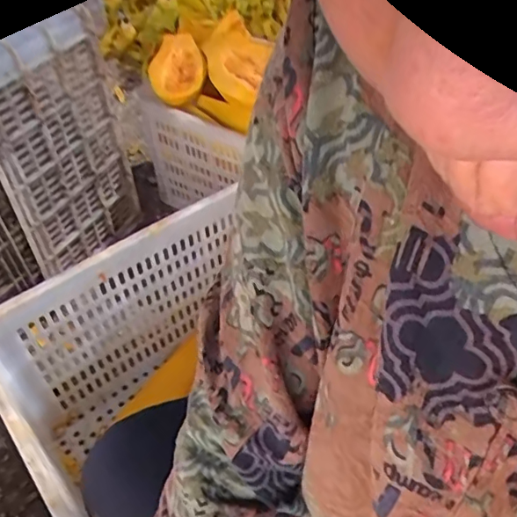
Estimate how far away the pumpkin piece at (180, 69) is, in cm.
119.9
